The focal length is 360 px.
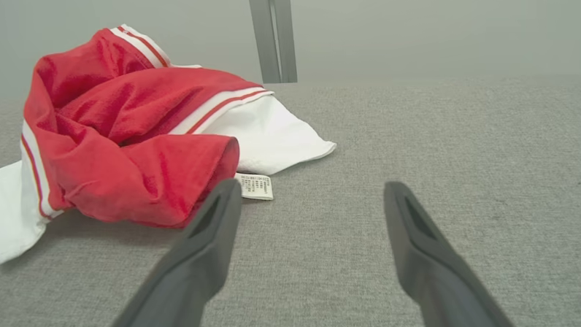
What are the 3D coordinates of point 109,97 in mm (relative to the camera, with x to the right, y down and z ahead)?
(-131, -48, 264)

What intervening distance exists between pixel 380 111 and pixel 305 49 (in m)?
0.407

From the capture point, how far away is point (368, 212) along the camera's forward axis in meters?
0.237

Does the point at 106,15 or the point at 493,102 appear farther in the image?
the point at 106,15

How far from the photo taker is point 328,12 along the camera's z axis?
66.9 cm

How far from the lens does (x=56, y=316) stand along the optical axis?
20.1 cm

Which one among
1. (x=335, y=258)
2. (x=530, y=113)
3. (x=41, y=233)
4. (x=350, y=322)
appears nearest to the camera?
(x=350, y=322)

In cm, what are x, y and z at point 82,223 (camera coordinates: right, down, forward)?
(-14.5, 4.2, 25.4)

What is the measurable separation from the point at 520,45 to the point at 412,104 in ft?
1.496

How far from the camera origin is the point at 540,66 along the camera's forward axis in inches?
26.41

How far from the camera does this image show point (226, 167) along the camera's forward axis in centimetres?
23.2

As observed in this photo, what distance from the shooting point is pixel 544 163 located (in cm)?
26.4

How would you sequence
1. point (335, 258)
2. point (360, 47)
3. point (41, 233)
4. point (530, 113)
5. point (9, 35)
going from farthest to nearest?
1. point (9, 35)
2. point (360, 47)
3. point (530, 113)
4. point (41, 233)
5. point (335, 258)

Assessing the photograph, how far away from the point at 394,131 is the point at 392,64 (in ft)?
1.443

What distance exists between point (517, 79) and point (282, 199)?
13.01 inches

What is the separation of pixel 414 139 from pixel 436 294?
0.246 m

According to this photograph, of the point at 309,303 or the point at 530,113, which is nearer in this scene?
the point at 309,303

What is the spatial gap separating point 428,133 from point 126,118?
9.52 inches

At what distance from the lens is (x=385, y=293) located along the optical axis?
0.626 feet

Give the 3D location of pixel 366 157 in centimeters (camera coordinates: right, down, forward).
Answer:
(6.1, -0.5, 28.7)

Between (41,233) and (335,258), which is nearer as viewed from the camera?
(335,258)

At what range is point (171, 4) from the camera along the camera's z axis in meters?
0.698

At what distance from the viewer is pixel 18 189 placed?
29.1 centimetres
